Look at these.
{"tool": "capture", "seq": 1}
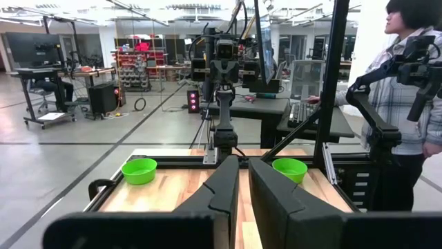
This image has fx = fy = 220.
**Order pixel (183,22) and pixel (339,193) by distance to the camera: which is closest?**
pixel (339,193)

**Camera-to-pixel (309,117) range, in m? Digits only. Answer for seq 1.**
0.78

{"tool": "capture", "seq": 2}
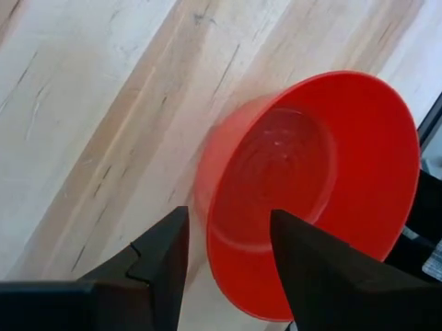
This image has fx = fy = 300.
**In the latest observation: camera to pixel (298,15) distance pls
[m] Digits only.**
0.18

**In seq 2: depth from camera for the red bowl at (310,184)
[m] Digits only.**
0.20

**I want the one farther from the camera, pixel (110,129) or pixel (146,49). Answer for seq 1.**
pixel (146,49)

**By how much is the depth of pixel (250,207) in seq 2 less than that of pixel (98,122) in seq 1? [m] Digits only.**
2.95

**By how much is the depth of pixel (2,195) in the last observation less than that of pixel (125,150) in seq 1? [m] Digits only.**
2.30

